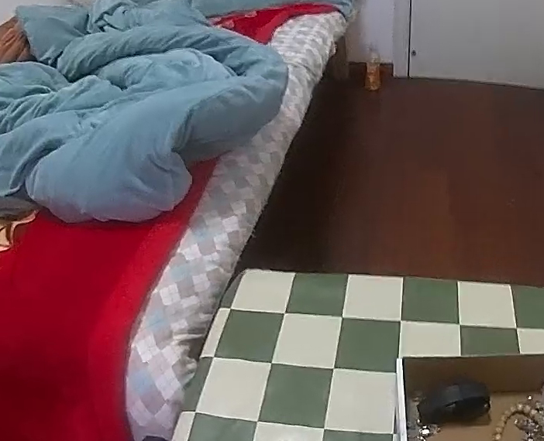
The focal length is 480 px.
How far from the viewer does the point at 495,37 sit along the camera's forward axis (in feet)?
6.895

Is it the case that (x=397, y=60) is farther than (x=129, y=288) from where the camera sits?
Yes

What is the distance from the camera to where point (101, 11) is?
1431 mm

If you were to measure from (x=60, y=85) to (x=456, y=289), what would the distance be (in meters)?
1.172

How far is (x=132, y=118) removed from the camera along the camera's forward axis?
694mm

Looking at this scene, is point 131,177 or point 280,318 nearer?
point 280,318

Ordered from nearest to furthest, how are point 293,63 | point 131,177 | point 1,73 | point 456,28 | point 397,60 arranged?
point 131,177, point 1,73, point 293,63, point 456,28, point 397,60

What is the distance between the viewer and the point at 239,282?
2.230ft

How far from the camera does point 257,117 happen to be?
81.8cm

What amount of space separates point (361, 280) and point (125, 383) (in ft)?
1.140

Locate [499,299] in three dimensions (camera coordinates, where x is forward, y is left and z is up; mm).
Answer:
(579, -304, -102)

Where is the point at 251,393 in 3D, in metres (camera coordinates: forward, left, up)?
(0.529, 0.028, -0.199)

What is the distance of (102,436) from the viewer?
589 mm

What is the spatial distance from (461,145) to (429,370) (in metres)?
1.501

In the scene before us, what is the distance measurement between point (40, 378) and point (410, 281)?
54.3 cm

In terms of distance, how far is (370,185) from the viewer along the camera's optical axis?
5.303ft

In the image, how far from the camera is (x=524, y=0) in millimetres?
1932

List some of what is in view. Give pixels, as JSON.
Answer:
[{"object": "black band", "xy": [452, 399]}]
